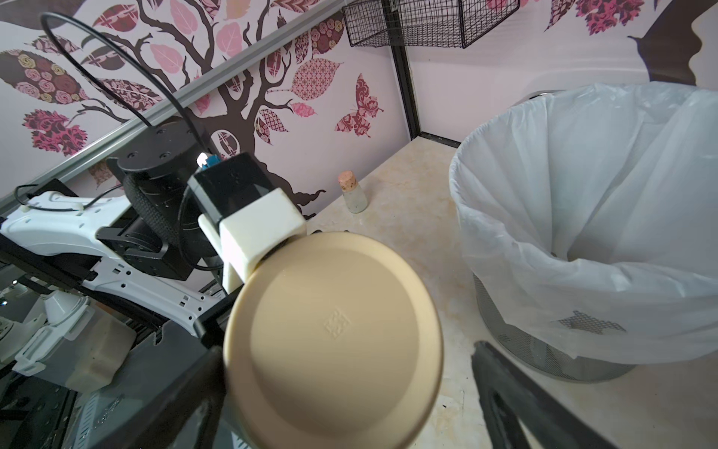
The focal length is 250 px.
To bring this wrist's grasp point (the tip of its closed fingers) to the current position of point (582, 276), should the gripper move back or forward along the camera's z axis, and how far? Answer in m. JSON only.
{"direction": "forward", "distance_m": 0.082}

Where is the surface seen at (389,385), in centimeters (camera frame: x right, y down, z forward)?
(1.3, 5.1, 8.1)

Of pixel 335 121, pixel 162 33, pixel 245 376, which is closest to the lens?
pixel 245 376

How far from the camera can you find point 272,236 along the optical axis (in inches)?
4.08

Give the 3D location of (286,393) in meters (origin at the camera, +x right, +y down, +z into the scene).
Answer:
(-0.020, 0.053, 0.081)

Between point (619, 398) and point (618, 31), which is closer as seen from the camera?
point (619, 398)

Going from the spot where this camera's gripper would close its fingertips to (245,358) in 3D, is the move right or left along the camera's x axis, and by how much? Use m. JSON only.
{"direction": "left", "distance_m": 0.036}

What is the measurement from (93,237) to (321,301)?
0.996 ft

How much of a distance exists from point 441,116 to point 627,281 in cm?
72.6

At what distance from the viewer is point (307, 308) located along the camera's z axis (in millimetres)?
96

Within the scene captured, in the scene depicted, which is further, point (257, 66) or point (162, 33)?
point (257, 66)

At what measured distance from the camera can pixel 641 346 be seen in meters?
0.200

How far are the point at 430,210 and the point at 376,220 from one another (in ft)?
0.485

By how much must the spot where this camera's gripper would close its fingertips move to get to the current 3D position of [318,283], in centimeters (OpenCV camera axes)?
(-1.3, -2.5, 0.7)

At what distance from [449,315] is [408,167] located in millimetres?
469

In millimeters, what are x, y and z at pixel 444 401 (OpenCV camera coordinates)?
(148, 270, 392)

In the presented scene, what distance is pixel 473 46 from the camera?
23.63 inches

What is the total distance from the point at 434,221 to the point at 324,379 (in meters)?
0.592

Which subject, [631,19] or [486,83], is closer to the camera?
[631,19]

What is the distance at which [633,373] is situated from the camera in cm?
33.9

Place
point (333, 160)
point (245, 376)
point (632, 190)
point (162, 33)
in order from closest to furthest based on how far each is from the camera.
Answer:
point (245, 376) < point (632, 190) < point (162, 33) < point (333, 160)

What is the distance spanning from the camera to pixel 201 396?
80mm

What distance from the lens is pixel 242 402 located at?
79mm

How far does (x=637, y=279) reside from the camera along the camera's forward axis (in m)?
0.164

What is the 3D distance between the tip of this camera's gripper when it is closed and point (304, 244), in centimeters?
4.7

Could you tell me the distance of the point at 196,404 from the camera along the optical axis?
0.078 metres

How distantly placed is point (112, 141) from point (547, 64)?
2.982ft
